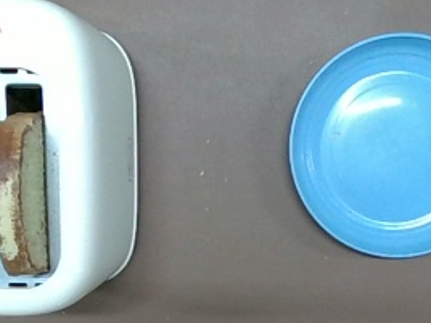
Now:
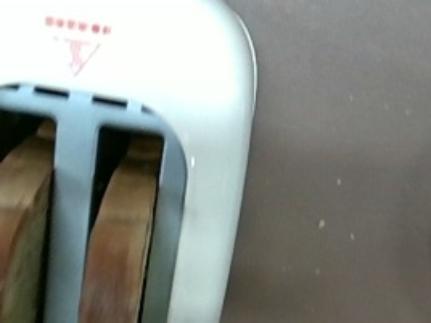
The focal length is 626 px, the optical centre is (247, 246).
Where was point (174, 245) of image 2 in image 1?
[57, 151]
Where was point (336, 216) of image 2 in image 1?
[212, 166]
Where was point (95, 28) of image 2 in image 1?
out of view
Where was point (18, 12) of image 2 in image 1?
out of view
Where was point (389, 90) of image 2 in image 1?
[229, 72]
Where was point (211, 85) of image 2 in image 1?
[61, 52]
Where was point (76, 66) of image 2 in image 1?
out of view
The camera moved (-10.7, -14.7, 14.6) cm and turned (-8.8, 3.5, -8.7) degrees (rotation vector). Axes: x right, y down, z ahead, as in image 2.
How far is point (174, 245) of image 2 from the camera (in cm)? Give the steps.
Match in image 1: (57, 151)
Lens distortion: small
With the camera's turn undone = (57, 151) rotated by (8.8, -3.5, 8.7) degrees = (31, 14)
Shift in y = 14 - 245 = -231 px
Pixels from centre = 14 - 246 = -232 px
Depth = (focal length · move down - pixels from centre · move ahead) / shift = (626 · (-14.7) - (-232) · 14.6) / (-231) = (-9202.2 - (-3387.2)) / (-231) = -5815 / (-231) = 25.2 cm
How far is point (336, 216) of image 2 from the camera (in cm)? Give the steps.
Match in image 1: (212, 166)
Lens distortion: small
With the camera's turn undone = (212, 166) rotated by (8.8, -3.5, 8.7) degrees = (192, 58)
Shift in y = 58 - 216 = -158 px
Pixels from centre = 58 - 246 = -188 px
Depth = (focal length · move down - pixels from centre · move ahead) / shift = (626 · (-14.7) - (-188) · 14.6) / (-158) = (-9202.2 - (-2744.8)) / (-158) = -6457.4 / (-158) = 40.9 cm
